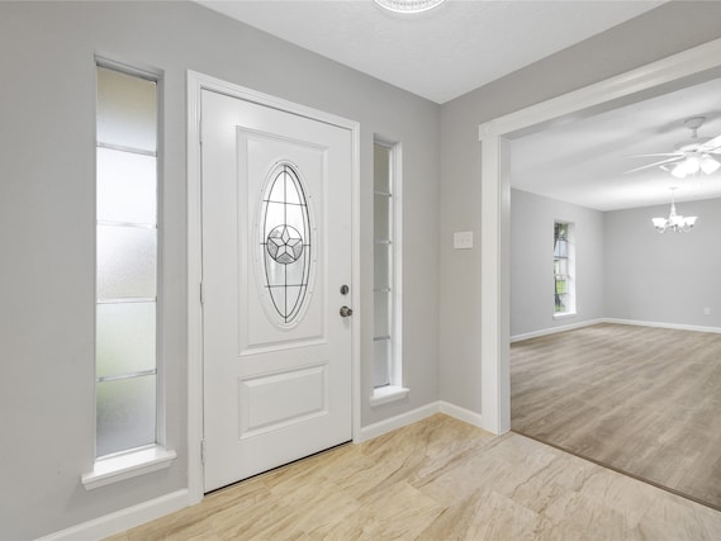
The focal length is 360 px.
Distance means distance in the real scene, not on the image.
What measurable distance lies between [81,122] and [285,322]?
1.34 meters

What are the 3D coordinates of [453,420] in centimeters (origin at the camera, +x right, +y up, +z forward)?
(73, -118, 285)

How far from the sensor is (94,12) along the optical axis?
1.62 metres

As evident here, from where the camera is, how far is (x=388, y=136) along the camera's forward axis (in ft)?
8.73

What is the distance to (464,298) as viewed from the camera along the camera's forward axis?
9.25 ft

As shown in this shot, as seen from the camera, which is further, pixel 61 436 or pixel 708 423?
pixel 708 423

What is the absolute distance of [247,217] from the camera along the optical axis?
203 cm

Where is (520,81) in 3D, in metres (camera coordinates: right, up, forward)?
(1.09, 1.29, 2.44)

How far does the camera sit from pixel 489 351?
104 inches

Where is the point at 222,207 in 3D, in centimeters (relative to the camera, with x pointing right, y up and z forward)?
(-73, 34, 195)

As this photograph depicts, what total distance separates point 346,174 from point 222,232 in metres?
0.90

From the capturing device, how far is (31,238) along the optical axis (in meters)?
1.51

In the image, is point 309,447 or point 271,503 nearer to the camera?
point 271,503

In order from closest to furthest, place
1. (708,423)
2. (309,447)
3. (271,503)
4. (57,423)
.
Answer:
(57,423) < (271,503) < (309,447) < (708,423)

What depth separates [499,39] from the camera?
213cm

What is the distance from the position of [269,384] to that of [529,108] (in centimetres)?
241

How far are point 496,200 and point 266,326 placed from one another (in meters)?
1.79

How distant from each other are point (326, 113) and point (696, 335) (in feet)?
26.6

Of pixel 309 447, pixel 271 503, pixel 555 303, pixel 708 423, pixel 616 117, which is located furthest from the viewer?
pixel 555 303

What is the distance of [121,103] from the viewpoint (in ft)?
5.84

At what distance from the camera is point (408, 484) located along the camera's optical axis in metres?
2.00

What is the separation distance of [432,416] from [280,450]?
1.31 meters

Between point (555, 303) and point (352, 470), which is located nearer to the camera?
point (352, 470)
